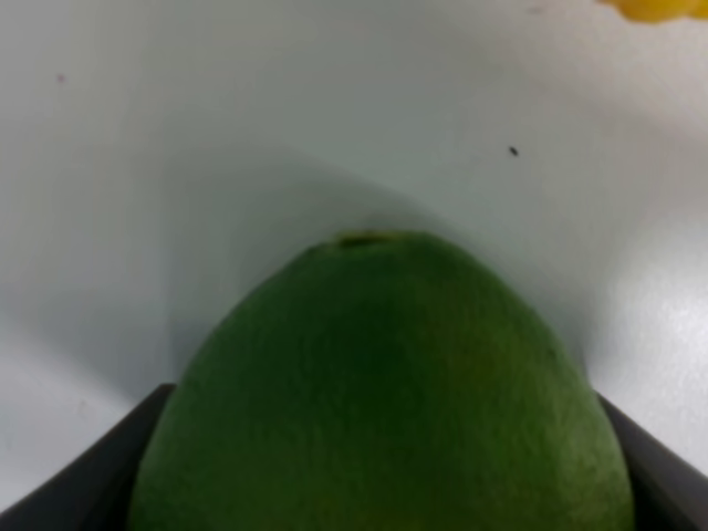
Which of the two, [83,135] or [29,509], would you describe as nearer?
[29,509]

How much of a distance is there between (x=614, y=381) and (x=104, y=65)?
9.7 cm

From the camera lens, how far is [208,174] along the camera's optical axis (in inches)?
4.23

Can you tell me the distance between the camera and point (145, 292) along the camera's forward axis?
0.387ft

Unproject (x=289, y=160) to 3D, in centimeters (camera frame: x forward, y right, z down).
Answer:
(10.5, -1.0, -1.7)

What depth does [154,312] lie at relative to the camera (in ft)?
0.40

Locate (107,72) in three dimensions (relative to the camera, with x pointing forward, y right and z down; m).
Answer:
(0.102, -0.037, -0.030)

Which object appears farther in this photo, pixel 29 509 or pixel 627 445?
pixel 627 445

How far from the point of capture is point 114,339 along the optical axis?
0.12 meters

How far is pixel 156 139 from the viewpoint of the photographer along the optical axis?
0.11 metres

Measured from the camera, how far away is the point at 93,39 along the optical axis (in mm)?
100

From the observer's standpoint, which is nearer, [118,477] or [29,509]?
[29,509]

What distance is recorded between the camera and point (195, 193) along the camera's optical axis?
109 millimetres

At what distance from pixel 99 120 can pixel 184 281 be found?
3.0 cm

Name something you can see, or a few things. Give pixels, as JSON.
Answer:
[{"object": "lime", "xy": [382, 399]}]

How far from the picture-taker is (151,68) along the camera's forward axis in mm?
102

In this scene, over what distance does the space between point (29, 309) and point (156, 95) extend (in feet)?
0.16
